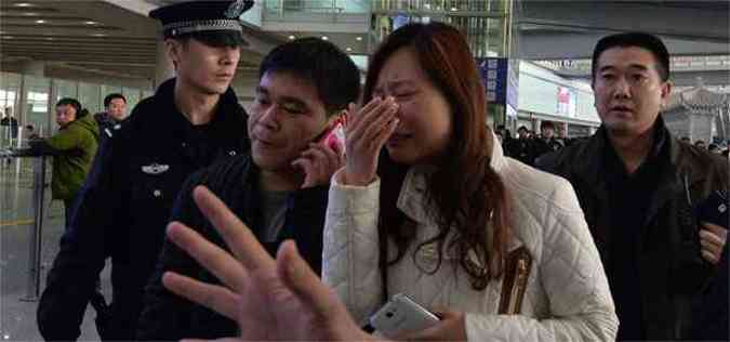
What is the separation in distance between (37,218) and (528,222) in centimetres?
508

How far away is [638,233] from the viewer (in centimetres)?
229

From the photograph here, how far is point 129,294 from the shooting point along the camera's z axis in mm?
2098

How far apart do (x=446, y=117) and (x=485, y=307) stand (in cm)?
34

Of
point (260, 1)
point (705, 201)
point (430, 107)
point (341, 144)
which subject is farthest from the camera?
point (260, 1)

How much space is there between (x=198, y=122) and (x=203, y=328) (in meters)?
0.78

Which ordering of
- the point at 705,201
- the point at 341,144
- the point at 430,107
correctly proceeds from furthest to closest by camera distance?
the point at 705,201
the point at 341,144
the point at 430,107

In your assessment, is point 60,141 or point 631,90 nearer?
point 631,90

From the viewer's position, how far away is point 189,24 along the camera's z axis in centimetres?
231

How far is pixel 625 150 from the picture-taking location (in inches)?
99.0

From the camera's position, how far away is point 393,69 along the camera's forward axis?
56.9 inches

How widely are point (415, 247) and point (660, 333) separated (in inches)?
44.5

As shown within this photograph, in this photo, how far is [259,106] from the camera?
1.72m

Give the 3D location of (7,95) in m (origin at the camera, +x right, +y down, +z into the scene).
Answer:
(-9.72, -2.04, 21.44)

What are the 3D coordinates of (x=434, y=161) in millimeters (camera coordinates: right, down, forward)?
(127, -17, 1449)

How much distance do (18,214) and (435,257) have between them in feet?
32.3

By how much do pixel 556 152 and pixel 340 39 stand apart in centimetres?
1918

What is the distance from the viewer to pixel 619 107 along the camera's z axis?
2477mm

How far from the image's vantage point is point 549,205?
4.68 ft

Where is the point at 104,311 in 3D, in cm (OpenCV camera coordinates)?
(-73, 39, 222)

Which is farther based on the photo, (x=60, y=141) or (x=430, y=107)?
(x=60, y=141)

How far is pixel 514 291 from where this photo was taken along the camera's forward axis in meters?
1.40
